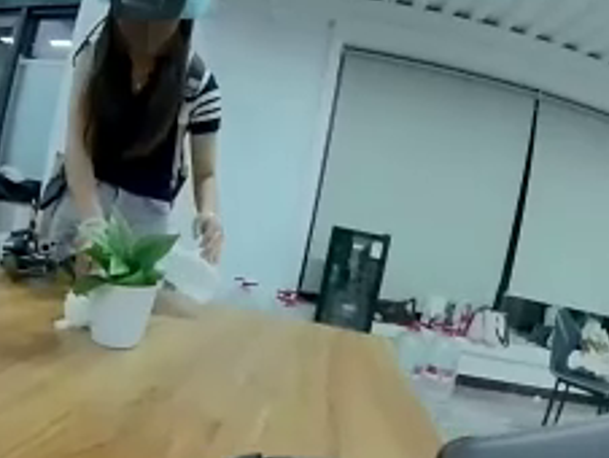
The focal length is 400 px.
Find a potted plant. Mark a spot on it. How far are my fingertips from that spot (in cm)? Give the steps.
Where the fingertips would meet: at (290, 439), depth ~ 11.0 cm
Potted plant: at (122, 262), depth ~ 56.6 cm
Ahead = object depth - fingertip depth = 56.6 - 11.0 = 45.6 cm
Right of the fingertips ~ -20.9 cm
Down from the fingertips ~ -4.0 cm
Distance = sqrt(ahead**2 + right**2 + down**2) = sqrt(45.6**2 + (-20.9)**2 + (-4.0)**2) = 50.3 cm
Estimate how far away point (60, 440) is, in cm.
33.6
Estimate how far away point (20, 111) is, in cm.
400.7
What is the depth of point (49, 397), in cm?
40.8
